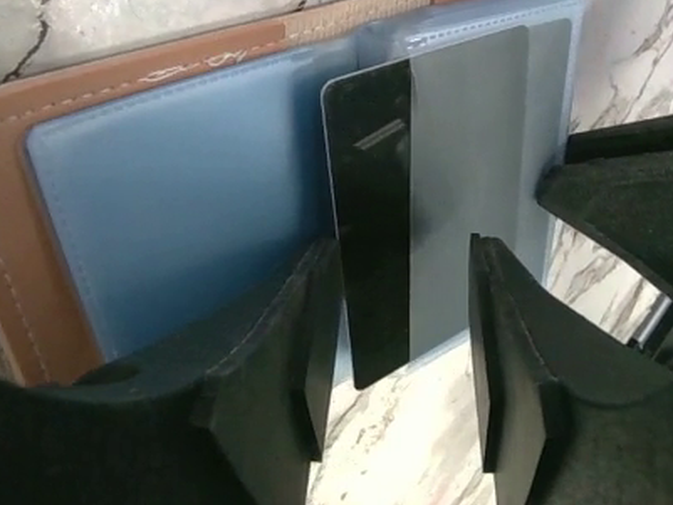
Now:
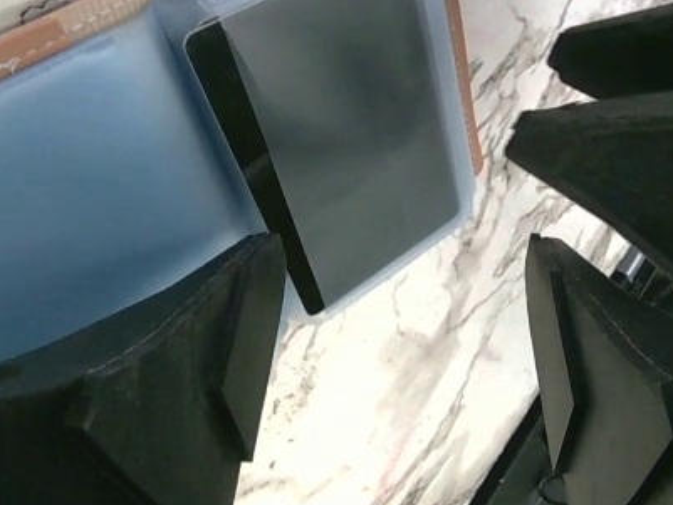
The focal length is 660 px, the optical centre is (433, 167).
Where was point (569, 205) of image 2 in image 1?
[614, 263]
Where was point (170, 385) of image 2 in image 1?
on the gripper
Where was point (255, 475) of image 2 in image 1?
out of view
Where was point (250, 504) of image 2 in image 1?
out of view
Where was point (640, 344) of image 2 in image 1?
on the gripper
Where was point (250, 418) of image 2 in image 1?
on the gripper
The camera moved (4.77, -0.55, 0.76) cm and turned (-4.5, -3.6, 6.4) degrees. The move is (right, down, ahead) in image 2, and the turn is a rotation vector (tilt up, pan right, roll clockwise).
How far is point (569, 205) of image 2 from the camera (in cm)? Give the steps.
Match in image 1: (614, 263)
Lens distortion: small
With the camera's turn undone = (614, 263) rotated by (4.5, 3.6, -6.4) degrees = (665, 189)
Disparity in x = 665 − 569 = 96 px
Pixels from centre = 665 − 433 = 232 px
Depth = (focal length × move right − pixels from centre × move ahead) / disparity = (660 × 4.77 − 232 × 0.76) / 96 = (3148.2 − 176.32) / 96 = 2971.88 / 96 = 31.0 cm
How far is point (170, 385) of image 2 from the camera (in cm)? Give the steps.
Match in image 1: it moves with the camera, so can't triangulate
Depth by eye ≈ 8.6 cm
